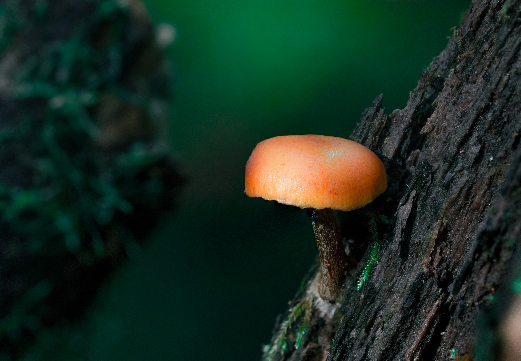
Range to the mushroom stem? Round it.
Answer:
around 4 in
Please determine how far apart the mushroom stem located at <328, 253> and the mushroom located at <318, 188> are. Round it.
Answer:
around 1 in
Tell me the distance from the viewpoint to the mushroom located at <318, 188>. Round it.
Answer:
around 3 in
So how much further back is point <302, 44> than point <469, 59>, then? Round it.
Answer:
around 2 in
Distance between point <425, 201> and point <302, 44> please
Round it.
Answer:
around 3 in
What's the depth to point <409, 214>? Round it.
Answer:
around 3 in
